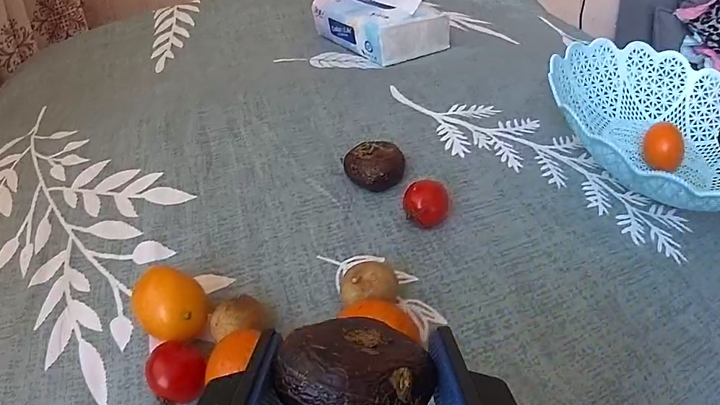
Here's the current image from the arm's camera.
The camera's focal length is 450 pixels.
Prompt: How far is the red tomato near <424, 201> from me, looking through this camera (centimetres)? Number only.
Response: 25

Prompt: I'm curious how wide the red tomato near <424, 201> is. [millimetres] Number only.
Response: 28

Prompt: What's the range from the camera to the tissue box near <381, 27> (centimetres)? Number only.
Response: 38

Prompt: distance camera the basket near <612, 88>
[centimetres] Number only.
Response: 35

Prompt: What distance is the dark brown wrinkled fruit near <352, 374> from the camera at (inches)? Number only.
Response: 4

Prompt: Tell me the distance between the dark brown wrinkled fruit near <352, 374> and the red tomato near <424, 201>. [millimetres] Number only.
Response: 167

